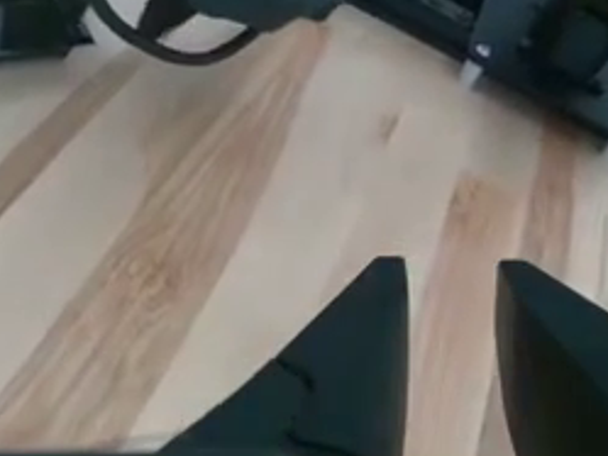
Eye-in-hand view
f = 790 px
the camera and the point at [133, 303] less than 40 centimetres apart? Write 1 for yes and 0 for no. 1
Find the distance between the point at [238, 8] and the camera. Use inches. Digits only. 12.0
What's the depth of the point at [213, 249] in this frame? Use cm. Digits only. 36.1
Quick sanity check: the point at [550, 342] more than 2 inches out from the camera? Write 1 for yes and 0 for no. 1
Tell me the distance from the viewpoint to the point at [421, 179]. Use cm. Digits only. 43.1
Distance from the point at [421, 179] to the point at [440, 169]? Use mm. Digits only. 18
